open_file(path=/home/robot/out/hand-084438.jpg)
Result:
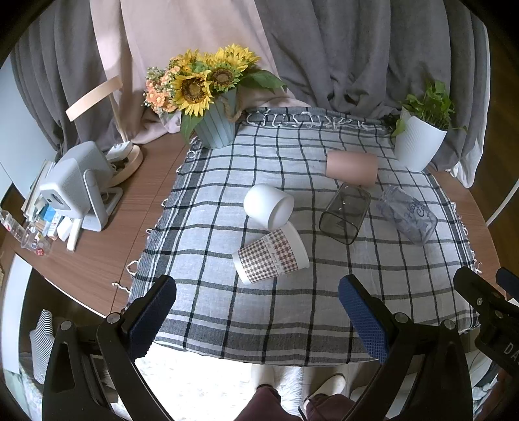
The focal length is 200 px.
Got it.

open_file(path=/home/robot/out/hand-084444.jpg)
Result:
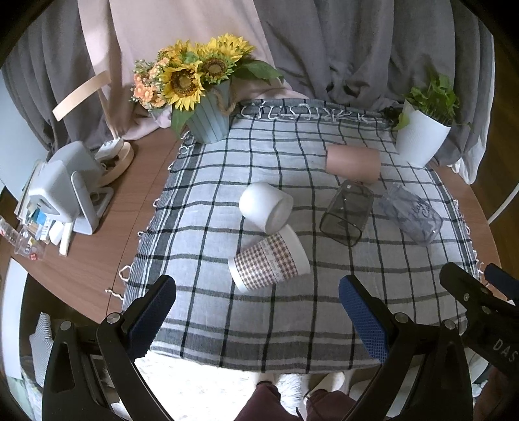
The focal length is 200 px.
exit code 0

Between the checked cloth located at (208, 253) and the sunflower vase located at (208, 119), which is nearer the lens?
checked cloth
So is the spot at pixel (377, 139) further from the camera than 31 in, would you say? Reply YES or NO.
NO
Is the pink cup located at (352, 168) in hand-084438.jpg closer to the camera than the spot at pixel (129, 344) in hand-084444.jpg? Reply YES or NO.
NO
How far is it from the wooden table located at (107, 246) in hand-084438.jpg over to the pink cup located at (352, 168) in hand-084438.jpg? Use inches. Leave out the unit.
21.8
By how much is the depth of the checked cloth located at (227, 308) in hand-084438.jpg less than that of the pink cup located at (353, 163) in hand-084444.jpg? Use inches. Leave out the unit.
2.5
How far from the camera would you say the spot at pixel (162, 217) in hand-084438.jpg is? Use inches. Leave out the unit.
15.2
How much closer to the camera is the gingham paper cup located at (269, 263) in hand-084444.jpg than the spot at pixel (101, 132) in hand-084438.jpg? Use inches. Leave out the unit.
14.3
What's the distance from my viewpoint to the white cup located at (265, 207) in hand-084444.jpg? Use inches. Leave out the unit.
10.9
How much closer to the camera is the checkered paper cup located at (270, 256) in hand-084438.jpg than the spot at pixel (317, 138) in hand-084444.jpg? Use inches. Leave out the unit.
8.1
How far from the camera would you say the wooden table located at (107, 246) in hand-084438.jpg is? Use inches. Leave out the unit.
14.0
